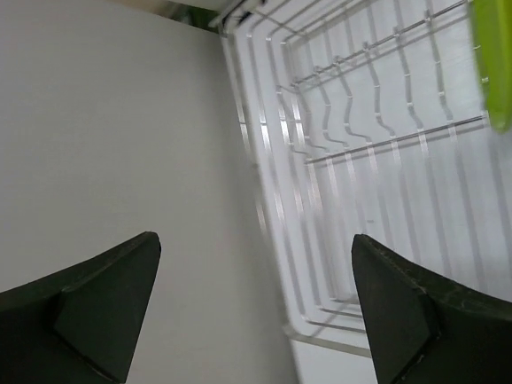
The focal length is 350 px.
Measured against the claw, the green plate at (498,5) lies right.
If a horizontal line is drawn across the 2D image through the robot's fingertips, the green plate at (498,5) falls above it.
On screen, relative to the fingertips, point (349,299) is lower.
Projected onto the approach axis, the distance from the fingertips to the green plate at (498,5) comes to 142 millimetres.
